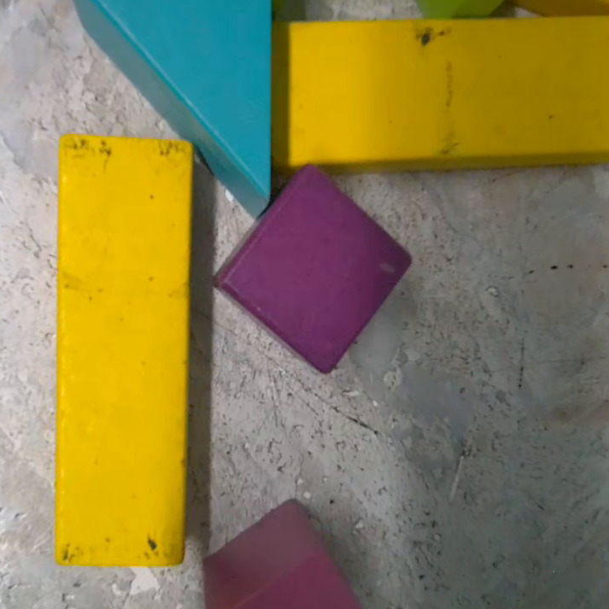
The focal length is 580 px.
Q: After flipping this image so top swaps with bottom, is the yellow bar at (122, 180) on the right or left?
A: Left.
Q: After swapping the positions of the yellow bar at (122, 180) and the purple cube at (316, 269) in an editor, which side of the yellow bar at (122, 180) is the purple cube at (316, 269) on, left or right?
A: Left.
